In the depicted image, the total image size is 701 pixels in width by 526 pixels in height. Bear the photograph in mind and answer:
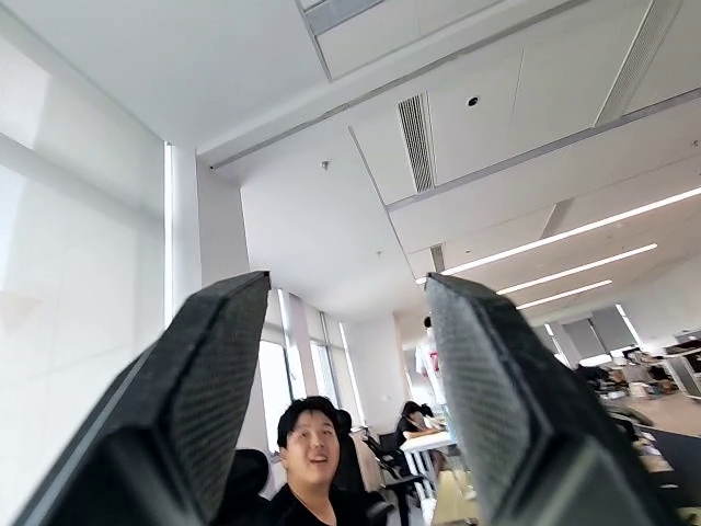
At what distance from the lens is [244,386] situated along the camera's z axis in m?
0.081

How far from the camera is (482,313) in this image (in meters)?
0.066

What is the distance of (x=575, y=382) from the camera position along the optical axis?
5.5 cm

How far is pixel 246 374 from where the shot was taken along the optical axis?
0.083 meters

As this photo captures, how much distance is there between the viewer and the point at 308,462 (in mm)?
994

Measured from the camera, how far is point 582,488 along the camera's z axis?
4.7cm

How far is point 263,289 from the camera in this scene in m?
0.094

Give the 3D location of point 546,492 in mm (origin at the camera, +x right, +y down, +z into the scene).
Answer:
(31, 34, 52)

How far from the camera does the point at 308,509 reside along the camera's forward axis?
0.976 metres

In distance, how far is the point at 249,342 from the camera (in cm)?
8.5

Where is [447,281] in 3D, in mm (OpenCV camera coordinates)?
(26, 2, 86)

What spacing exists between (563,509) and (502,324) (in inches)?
1.15

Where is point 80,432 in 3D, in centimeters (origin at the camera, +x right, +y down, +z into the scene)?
(-4.1, 2.4, 5.0)
